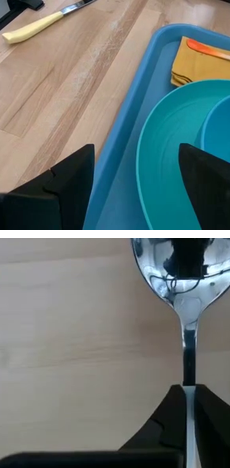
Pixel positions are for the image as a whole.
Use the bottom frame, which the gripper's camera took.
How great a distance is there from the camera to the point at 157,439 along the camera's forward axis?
61 mm

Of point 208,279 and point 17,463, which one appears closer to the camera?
point 17,463

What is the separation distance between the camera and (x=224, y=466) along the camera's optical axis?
59 millimetres

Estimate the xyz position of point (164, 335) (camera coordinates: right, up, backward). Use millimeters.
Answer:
(23, 8, -118)

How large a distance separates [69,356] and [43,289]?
32 millimetres

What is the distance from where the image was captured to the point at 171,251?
0.296 ft

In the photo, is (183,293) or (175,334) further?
(175,334)

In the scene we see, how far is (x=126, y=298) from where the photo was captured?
0.383ft

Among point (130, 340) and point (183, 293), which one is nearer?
point (183, 293)

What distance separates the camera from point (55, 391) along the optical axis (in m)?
0.132

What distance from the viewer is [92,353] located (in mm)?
125

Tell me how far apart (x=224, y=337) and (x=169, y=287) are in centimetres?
4.0

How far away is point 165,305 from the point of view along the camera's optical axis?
115 mm

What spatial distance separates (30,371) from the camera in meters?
0.132

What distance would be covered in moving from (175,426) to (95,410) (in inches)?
2.75

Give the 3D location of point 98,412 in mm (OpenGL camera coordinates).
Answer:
(-8, -30, -132)

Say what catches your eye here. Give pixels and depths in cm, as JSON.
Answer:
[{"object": "metal spoon", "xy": [192, 251], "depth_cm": 8.9}]
